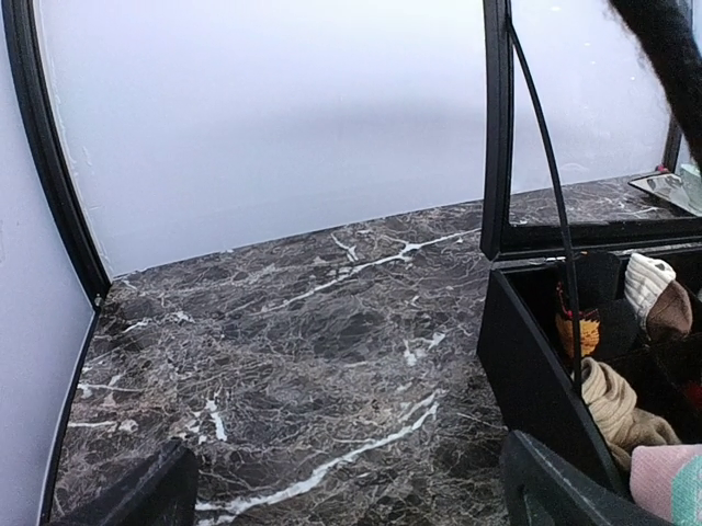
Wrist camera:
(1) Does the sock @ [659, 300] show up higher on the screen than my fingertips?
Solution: yes
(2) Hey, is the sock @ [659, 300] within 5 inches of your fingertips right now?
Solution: no
